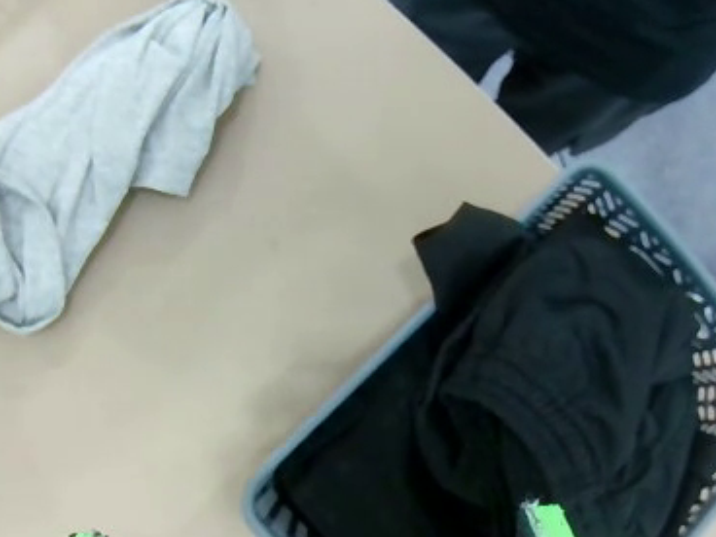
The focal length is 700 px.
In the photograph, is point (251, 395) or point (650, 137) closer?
point (251, 395)

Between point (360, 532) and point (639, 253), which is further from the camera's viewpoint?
point (639, 253)

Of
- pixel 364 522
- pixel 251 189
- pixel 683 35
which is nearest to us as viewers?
pixel 364 522

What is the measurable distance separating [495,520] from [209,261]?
0.27 meters

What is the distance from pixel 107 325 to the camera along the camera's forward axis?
0.49m

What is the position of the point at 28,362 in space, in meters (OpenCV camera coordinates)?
(-0.244, 0.065, 0.482)

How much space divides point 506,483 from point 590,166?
0.647 feet

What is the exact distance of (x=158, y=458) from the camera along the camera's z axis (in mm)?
479

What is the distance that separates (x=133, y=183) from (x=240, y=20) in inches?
5.66

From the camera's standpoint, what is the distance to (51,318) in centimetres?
47.1

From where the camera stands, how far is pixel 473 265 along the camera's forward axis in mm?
385

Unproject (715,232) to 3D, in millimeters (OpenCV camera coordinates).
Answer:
(849, -105, 1548)

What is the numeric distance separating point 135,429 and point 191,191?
179 millimetres

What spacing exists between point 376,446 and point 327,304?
14.9 centimetres

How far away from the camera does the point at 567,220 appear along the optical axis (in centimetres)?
42.5

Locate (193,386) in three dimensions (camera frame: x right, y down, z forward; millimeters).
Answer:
(-118, 83, 492)

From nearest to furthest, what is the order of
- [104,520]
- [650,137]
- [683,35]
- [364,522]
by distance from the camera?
[364,522], [104,520], [683,35], [650,137]

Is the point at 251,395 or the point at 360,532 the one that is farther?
the point at 251,395

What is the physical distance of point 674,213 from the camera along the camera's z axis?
1.54m

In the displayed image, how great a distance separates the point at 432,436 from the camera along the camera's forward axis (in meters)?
0.39

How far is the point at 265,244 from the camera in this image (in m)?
0.52

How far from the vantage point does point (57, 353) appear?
48.6cm

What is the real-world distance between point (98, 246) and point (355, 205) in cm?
19.4
